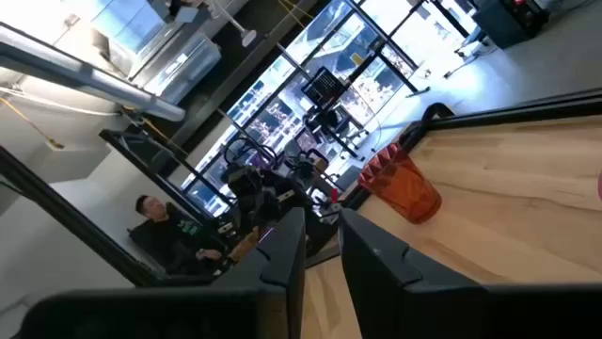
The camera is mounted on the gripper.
- Can you see if the orange tumbler is left of the fingertips? Reply YES or NO.
- NO
- Going 800 mm along the direction the fingers point: short of the orange tumbler still? Reply YES or NO.
- NO
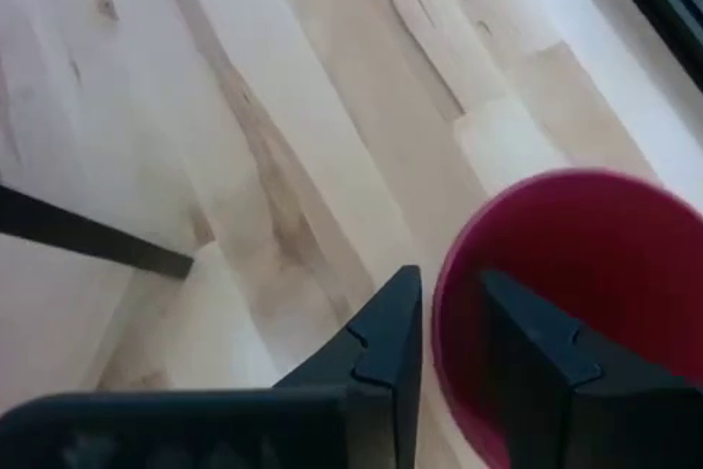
- Can you see if the red mug is left of the fingertips? Reply YES or NO.
- NO
- Going 20 mm along the direction the fingers point: short of the red mug still? Reply YES or NO.
- YES
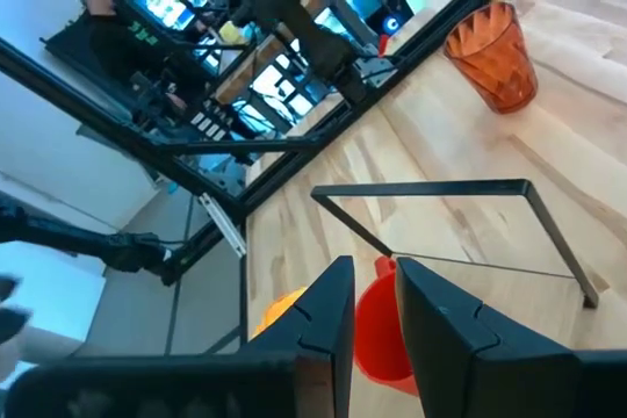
- Can you see if the orange tumbler at (497, 53) is left of the fingertips? Reply YES or NO.
- NO
- Going 200 mm along the direction the fingers point: short of the orange tumbler at (497, 53) still? Reply YES or NO.
- YES
